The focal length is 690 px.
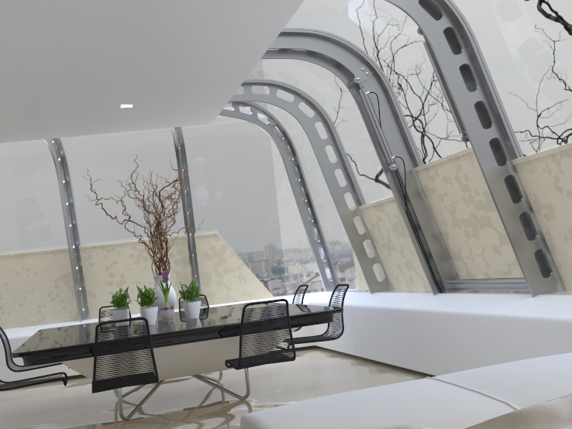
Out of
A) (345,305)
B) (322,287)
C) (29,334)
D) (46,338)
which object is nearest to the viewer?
(46,338)

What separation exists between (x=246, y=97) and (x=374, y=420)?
670cm

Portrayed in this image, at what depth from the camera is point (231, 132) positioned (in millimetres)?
9241

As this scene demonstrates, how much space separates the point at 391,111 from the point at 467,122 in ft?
5.01

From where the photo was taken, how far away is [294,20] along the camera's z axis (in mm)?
5920

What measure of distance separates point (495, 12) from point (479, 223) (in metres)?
1.83

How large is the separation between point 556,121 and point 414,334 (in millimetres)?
2603

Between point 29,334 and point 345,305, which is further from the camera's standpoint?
point 29,334

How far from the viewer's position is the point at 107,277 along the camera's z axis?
31.5ft

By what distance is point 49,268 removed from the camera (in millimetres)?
9522

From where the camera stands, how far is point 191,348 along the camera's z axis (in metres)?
5.62

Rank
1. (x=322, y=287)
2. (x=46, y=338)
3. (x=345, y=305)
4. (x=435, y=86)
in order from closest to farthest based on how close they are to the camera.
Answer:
1. (x=435, y=86)
2. (x=46, y=338)
3. (x=345, y=305)
4. (x=322, y=287)

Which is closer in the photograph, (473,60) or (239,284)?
(473,60)

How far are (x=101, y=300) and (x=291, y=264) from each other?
2657 millimetres

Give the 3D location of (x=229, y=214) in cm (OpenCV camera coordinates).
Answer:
(-77, 0, 959)

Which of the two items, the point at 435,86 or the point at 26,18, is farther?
the point at 435,86

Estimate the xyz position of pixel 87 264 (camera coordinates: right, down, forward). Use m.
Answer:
(-2.68, 0.67, 9.55)

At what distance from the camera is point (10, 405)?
7649mm

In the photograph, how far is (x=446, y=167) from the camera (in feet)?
19.2

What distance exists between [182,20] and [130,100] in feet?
7.02

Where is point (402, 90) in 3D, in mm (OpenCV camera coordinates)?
(1060, -1132, 6163)

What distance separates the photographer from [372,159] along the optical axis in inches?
287

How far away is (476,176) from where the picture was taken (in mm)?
5474
